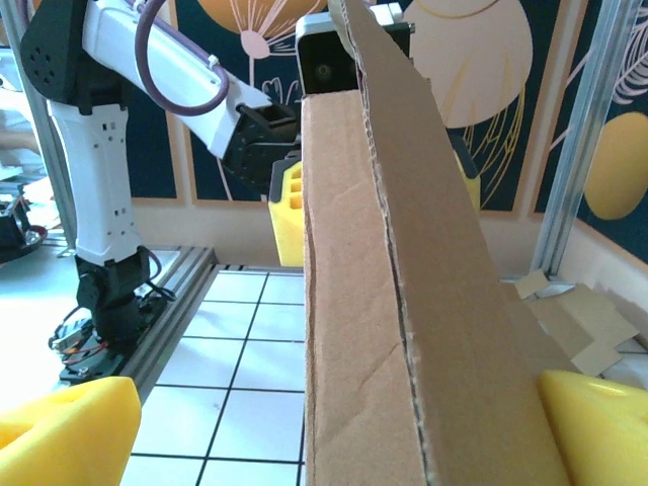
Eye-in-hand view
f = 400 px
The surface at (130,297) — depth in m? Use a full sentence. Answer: The depth of the surface at (130,297) is 0.571 m.
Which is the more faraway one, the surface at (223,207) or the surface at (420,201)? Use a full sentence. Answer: Comparing the surface at (420,201) and the surface at (223,207), the more distant object is the surface at (223,207).
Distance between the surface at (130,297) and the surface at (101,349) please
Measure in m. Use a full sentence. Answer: The surface at (130,297) and the surface at (101,349) are 0.081 m apart.
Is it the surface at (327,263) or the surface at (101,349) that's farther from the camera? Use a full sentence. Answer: Of the surface at (327,263) and the surface at (101,349), the one sitting further away is the surface at (101,349).
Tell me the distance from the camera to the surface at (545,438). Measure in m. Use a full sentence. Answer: From the viewpoint of this photo, the surface at (545,438) is 0.078 m away.
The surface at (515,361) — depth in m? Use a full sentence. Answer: From the viewpoint of this photo, the surface at (515,361) is 0.084 m away.
